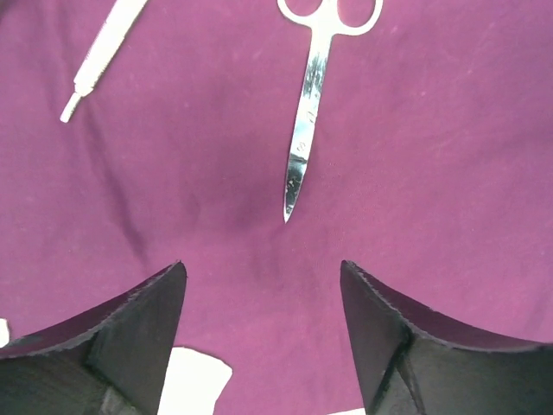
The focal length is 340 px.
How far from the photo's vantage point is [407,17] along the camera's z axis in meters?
0.17

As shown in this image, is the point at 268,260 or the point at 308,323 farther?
the point at 308,323

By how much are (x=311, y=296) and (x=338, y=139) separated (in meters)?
0.11

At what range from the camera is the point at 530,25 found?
0.18 metres

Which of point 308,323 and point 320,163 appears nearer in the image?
point 320,163

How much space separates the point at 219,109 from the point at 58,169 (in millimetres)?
96

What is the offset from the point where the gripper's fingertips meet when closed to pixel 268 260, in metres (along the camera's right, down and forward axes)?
(-0.001, 0.008, 0.070)

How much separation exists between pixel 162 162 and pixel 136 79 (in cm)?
4.5

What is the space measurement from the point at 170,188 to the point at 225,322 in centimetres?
10.1

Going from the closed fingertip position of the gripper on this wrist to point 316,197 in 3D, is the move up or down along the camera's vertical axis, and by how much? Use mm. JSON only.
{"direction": "up", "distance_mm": 32}

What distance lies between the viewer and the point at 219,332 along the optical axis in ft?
0.77

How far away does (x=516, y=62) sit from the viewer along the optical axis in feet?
0.61

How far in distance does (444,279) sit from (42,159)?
0.863ft

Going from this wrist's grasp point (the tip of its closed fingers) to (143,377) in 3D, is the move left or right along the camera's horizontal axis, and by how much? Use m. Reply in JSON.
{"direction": "left", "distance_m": 0.033}

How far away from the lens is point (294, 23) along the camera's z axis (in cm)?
17.0

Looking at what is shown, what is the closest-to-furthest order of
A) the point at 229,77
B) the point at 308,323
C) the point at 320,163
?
the point at 229,77, the point at 320,163, the point at 308,323

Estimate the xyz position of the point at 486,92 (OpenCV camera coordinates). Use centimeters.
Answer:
(11.7, -6.8, 19.1)

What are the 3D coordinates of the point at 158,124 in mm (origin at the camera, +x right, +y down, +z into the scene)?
(-67, -47, 181)

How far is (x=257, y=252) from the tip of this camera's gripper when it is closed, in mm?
67

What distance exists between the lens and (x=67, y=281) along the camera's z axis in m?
0.21

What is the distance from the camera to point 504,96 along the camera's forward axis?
193 mm

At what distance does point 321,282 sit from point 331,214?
4.9cm

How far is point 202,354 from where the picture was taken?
0.24m

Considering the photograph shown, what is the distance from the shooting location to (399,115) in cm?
19.1

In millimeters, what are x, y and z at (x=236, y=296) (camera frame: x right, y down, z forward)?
(-31, 57, 226)

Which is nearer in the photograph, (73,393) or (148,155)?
(73,393)

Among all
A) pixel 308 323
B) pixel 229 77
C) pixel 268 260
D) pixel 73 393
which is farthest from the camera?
pixel 308 323
